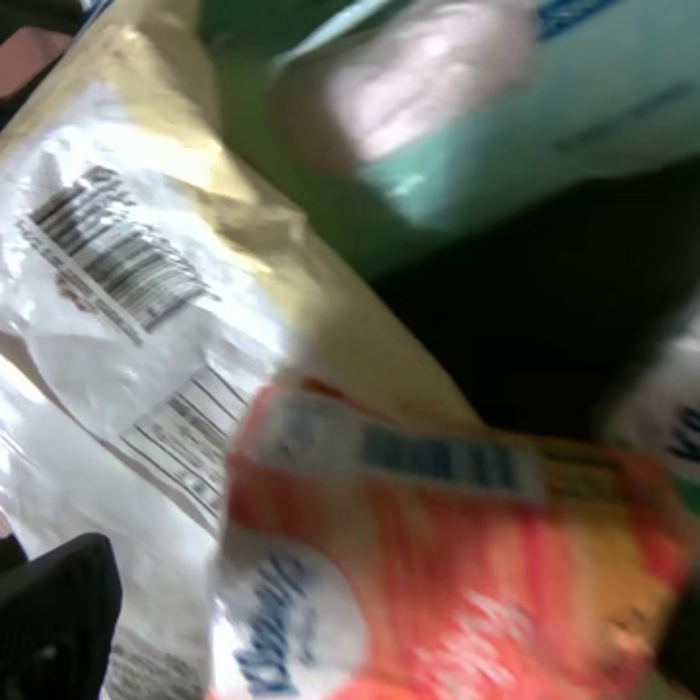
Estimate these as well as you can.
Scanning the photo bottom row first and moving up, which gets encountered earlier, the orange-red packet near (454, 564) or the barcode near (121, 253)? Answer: the orange-red packet
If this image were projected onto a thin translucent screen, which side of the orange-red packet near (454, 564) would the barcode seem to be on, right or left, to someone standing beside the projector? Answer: left
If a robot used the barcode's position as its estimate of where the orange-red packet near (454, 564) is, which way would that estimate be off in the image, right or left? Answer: left
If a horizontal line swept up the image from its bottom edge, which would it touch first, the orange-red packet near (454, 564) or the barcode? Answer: the orange-red packet
